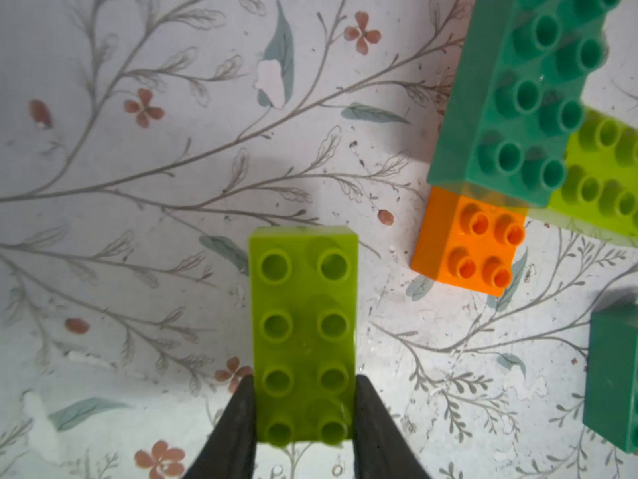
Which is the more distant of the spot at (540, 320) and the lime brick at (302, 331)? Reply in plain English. The spot at (540, 320) is more distant.
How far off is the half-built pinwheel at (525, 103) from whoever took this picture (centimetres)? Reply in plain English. I'd estimate 7.9 centimeters.
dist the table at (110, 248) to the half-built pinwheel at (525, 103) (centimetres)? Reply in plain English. Roughly 14.3 centimeters in a straight line.
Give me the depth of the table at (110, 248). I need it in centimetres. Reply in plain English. Looks like 9.6 centimeters.
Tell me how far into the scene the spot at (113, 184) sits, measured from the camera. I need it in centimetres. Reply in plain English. About 9.4 centimeters.
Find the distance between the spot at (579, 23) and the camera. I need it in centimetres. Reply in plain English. About 7.8 centimeters from the camera.
